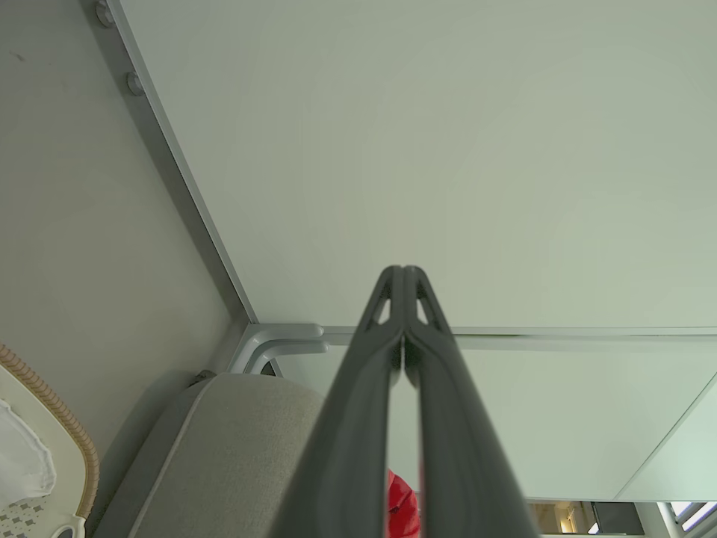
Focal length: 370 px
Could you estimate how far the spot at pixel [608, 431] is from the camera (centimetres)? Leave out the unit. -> 95.3
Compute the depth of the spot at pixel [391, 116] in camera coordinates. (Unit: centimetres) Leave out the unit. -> 58.3
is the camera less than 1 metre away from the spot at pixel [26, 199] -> yep
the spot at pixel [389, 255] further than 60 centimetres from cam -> yep
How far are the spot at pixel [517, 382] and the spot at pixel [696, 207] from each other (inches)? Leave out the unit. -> 21.3
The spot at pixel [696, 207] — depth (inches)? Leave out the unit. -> 22.5
